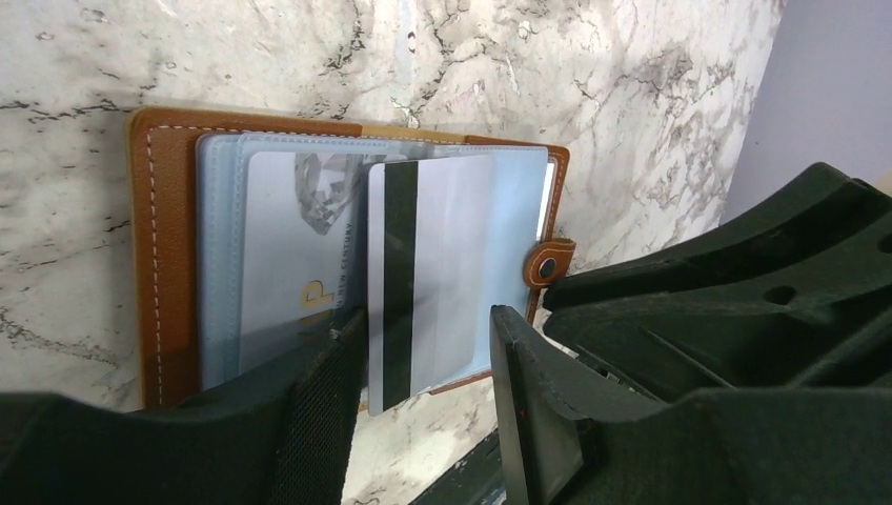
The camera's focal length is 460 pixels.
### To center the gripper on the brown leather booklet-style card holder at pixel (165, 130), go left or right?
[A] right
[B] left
[B] left

